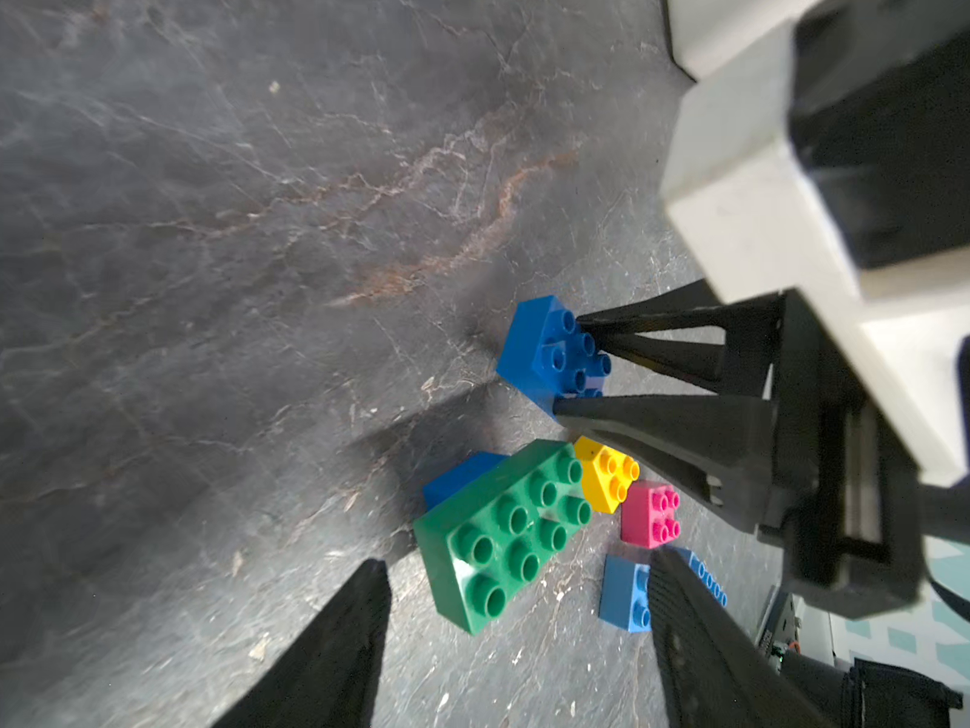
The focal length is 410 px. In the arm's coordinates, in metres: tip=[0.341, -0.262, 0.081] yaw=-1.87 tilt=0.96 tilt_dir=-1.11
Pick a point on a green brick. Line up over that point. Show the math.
Green brick: at (490, 537)
Spot straight below the gripper: (428, 550)
Error right in the image ≈ 0.015 m
Error up in the image ≈ 0.002 m
Image right, in the arm's axes = (cos(yaw), sin(yaw)) = (cos(-1.87), sin(-1.87)) = (-0.295, -0.956)
Image up, in the arm's axes = (-sin(yaw), cos(yaw)) = (0.956, -0.295)
Move = error right · image right + error up · image up = 0.015 · (-0.295, -0.956) + 0.002 · (0.956, -0.295) = (-0.003, -0.015) m
Target = tip + move = (0.341, -0.262) + (-0.003, -0.015) = (0.338, -0.277) m
Length of the move = √((-0.003)² + (-0.015)²) = 0.015 m
Lined up before the move (within 0.02 m)? 0.015 < 0.02, so yes
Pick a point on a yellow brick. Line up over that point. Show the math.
Yellow brick: at (611, 468)
Spot straight below the gripper: (428, 550)
Error right in the image ≈ 0.116 m
Error up in the image ≈ 0.010 m
Image right, in the arm's axes = (cos(yaw), sin(yaw)) = (cos(-1.87), sin(-1.87)) = (-0.295, -0.956)
Image up, in the arm's axes = (-sin(yaw), cos(yaw)) = (0.956, -0.295)
Move = error right · image right + error up · image up = 0.116 · (-0.295, -0.956) + 0.010 · (0.956, -0.295) = (-0.025, -0.114) m
Target = tip + move = (0.341, -0.262) + (-0.025, -0.114) = (0.316, -0.376) m
Length of the move = √((-0.025)² + (-0.114)²) = 0.117 m
Lined up before the move (within 0.02 m)? 0.117 ≥ 0.02, so no
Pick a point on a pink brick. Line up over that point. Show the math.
Pink brick: at (651, 526)
Spot straight below the gripper: (428, 550)
Error right in the image ≈ 0.163 m
Error up in the image ≈ -0.026 m (measured in the arm's xy plane; from this camera angle, the point appears above the landing spot)
Image right, in the arm's axes = (cos(yaw), sin(yaw)) = (cos(-1.87), sin(-1.87)) = (-0.295, -0.956)
Image up, in the arm's axes = (-sin(yaw), cos(yaw)) = (0.956, -0.295)
Move = error right · image right + error up · image up = 0.163 · (-0.295, -0.956) + (-0.026) · (0.956, -0.295) = (-0.073, -0.148) m
Target = tip + move = (0.341, -0.262) + (-0.073, -0.148) = (0.268, -0.410) m
Length of the move = √((-0.073)² + (-0.148)²) = 0.165 m
Lined up before the move (within 0.02 m)? 0.165 ≥ 0.02, so no
